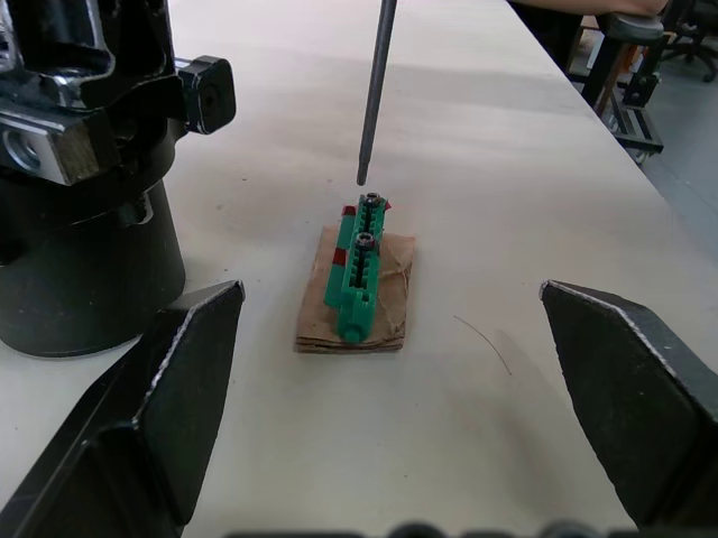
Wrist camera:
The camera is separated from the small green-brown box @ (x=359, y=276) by 0.118 meters.
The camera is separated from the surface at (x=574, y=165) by 0.204 meters.
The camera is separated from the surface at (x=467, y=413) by 0.101 meters.
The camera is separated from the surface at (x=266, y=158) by 0.192 meters.
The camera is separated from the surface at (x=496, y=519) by 0.083 meters.
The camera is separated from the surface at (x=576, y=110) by 0.262 meters.
